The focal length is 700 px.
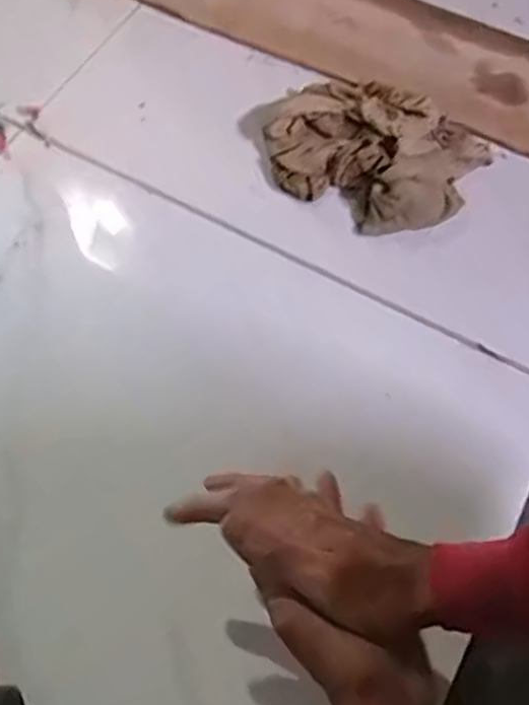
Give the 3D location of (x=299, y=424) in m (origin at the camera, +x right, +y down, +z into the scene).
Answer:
(0.032, 0.064, 0.638)

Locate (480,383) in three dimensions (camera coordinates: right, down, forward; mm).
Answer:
(187, 27, 601)

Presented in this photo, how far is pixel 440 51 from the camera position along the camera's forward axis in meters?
0.74

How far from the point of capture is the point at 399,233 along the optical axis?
658 millimetres

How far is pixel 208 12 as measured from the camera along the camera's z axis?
774mm

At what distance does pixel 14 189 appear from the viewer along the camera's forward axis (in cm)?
70.4

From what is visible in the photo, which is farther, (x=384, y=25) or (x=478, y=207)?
(x=384, y=25)

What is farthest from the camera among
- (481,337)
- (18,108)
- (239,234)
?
(18,108)

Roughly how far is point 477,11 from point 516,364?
0.46 metres

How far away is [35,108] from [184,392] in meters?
0.36

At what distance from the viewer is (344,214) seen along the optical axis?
670 mm

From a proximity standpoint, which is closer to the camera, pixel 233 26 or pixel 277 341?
pixel 277 341

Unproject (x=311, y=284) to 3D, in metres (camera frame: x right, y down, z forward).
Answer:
(0.044, -0.065, 0.659)

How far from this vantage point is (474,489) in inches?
22.73

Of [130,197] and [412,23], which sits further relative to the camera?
[412,23]

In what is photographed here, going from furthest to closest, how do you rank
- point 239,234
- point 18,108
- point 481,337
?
point 18,108 → point 239,234 → point 481,337

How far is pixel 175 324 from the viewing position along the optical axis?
2.199 feet

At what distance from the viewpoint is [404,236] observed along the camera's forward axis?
26.01 inches

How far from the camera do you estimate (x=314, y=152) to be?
683 millimetres

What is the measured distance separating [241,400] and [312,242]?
16.3 cm

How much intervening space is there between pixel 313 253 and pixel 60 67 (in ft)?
1.20

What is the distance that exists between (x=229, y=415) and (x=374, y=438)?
5.19 inches

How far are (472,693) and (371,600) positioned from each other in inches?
8.72
